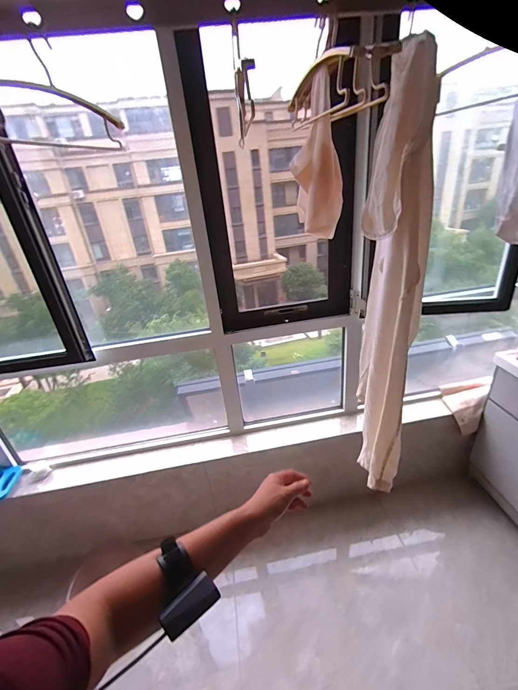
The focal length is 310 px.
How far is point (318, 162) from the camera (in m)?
0.589
